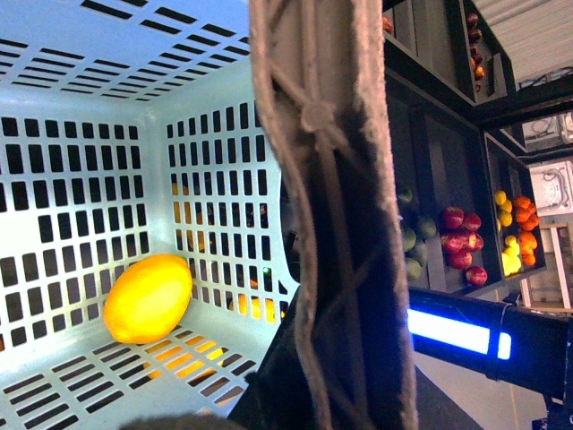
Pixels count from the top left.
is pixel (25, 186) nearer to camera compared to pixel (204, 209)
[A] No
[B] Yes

B

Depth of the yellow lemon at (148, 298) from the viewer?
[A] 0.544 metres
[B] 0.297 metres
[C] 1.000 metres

B

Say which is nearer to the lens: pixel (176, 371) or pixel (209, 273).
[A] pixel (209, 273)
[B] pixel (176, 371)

B

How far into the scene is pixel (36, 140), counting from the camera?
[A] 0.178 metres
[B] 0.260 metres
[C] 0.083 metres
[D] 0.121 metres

B

